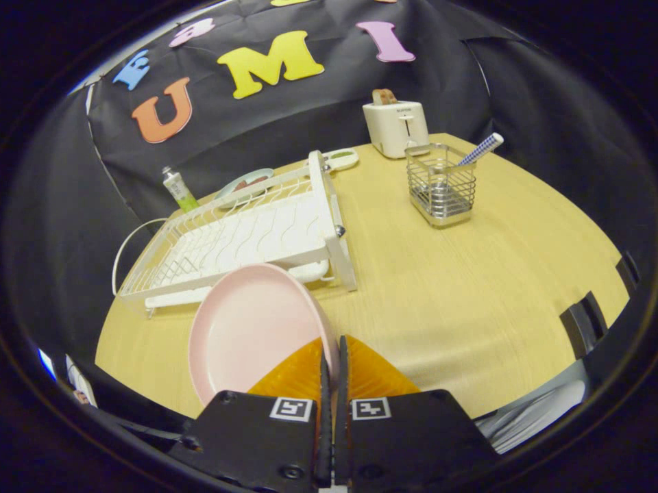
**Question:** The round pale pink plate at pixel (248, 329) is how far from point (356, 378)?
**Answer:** 0.15 m.

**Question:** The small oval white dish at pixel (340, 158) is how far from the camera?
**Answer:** 0.57 m.

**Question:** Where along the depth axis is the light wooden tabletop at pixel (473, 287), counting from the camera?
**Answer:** 0.19 m.

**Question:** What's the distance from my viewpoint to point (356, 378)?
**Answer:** 0.09 m.

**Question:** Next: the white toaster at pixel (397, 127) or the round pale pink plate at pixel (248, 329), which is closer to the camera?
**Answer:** The round pale pink plate.

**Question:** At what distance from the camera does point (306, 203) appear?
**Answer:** 0.43 m.

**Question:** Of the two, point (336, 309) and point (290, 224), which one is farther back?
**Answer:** Point (290, 224).

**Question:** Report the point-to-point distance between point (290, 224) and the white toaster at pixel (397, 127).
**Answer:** 0.35 m.

